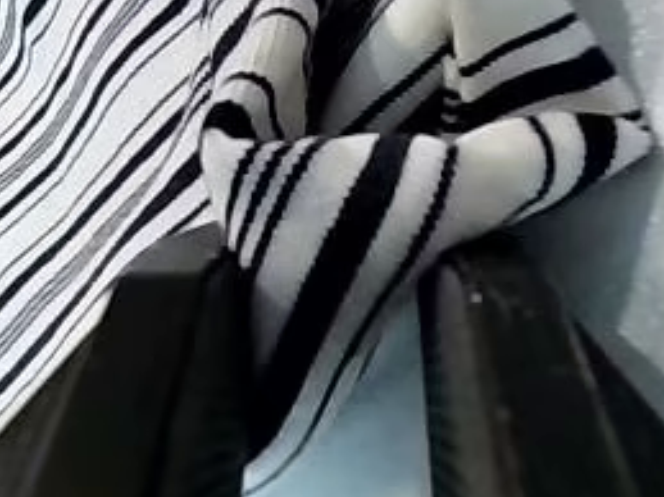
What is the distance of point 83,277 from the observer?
147mm

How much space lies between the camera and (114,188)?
0.478ft

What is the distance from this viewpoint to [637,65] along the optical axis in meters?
0.090

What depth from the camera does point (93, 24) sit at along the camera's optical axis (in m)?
0.165

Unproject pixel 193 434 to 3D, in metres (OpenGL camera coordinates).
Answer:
(-0.011, -0.015, -0.066)

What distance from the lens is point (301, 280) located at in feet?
0.262

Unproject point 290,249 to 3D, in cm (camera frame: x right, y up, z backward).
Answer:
(-0.4, 0.0, -7.9)

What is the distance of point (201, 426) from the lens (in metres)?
0.067

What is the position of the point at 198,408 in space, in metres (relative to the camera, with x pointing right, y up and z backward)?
(-0.011, -0.013, -0.067)

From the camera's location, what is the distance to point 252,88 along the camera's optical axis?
3.87 inches

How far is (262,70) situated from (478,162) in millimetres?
36

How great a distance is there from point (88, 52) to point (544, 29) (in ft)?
0.358

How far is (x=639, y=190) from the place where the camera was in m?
0.088

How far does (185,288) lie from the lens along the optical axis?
0.076m

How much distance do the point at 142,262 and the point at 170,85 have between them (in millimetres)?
67
